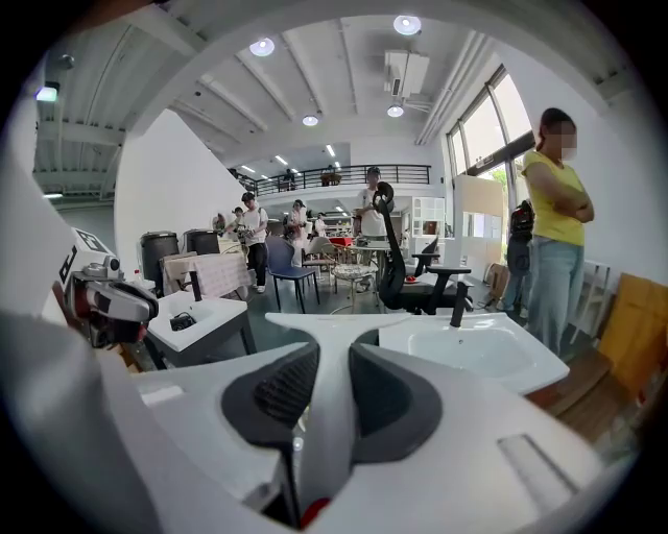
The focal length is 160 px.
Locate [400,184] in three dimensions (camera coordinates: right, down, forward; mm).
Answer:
(2420, -3015, 5192)

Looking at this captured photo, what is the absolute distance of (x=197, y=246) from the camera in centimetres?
226.8

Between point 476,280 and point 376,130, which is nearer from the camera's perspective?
point 476,280

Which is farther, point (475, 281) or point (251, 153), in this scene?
point (251, 153)

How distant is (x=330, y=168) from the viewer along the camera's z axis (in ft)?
18.710

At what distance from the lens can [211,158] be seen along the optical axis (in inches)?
105.68

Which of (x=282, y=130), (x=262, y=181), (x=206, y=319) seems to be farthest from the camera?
(x=262, y=181)

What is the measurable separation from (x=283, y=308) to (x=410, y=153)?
6.805 metres

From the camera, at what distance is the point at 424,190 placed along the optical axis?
502.9cm

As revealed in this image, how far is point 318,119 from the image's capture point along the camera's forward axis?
4.570 meters

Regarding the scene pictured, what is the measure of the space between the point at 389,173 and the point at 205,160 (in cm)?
586.2

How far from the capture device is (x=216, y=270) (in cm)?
129.7

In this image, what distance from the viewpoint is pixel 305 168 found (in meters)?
5.952

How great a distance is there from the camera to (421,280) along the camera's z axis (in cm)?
107.1

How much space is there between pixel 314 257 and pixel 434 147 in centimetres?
615.8

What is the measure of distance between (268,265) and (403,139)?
6.768 metres

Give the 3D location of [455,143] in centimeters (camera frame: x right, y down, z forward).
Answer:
(386.8, -392.1, 353.0)

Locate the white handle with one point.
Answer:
[329, 392]
